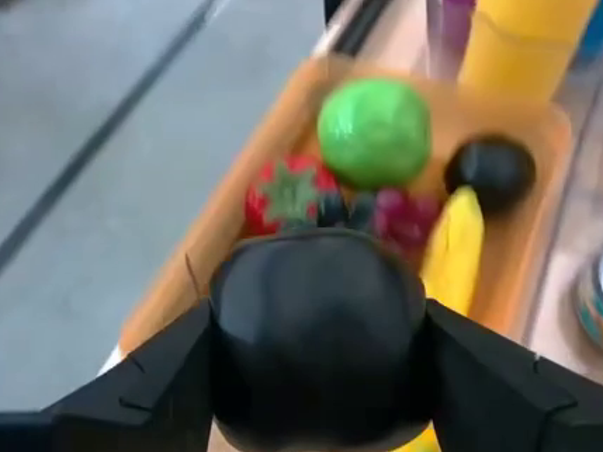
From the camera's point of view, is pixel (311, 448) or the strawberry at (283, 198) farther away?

The strawberry at (283, 198).

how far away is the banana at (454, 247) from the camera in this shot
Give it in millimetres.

Roughly 276 mm.

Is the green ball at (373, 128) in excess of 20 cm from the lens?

Yes.

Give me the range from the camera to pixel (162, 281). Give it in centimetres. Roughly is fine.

Roughly 27 cm.

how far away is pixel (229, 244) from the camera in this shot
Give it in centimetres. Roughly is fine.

Roughly 32 cm.

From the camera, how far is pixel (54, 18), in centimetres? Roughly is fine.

Roughly 214 cm.

